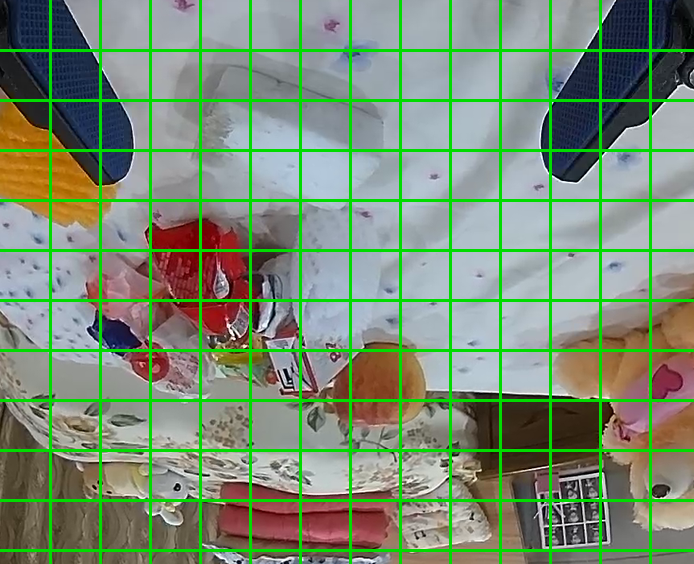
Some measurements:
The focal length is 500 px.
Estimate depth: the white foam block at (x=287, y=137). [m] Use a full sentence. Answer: Measured from the camera, the white foam block at (x=287, y=137) is 0.203 metres away.
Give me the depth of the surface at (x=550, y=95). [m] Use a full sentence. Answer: The distance from the camera to the surface at (x=550, y=95) is 0.202 metres.
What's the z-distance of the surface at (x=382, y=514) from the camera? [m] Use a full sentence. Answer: The distance from the camera to the surface at (x=382, y=514) is 1.477 metres.
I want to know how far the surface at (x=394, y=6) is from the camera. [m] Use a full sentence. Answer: In camera coordinates, the surface at (x=394, y=6) has a depth of 0.173 metres.
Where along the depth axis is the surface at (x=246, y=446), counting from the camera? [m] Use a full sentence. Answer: The distance between the lens and the surface at (x=246, y=446) is 1.144 metres.
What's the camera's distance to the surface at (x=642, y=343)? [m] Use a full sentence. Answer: From the viewpoint of this photo, the surface at (x=642, y=343) is 0.406 metres away.
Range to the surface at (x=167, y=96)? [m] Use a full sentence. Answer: The surface at (x=167, y=96) has a depth from the camera of 0.212 metres.
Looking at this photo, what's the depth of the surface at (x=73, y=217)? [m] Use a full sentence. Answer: The scene depth at the surface at (x=73, y=217) is 0.221 metres.
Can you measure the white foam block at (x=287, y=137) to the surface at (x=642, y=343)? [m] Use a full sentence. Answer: The segment joining the white foam block at (x=287, y=137) and the surface at (x=642, y=343) has a length of 0.382 metres.
